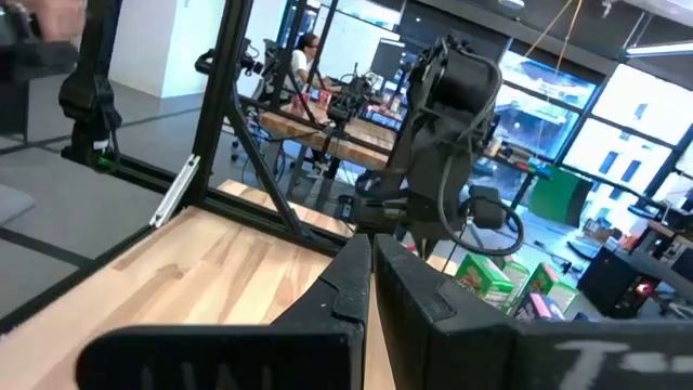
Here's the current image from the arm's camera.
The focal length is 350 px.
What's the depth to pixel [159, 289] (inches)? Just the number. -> 19.1
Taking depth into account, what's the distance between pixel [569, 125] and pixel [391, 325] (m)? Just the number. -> 4.754
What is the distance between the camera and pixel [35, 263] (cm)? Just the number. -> 144.8
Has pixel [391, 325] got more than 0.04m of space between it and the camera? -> yep
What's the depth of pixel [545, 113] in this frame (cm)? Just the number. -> 400.4
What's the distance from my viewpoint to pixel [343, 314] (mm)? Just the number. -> 61
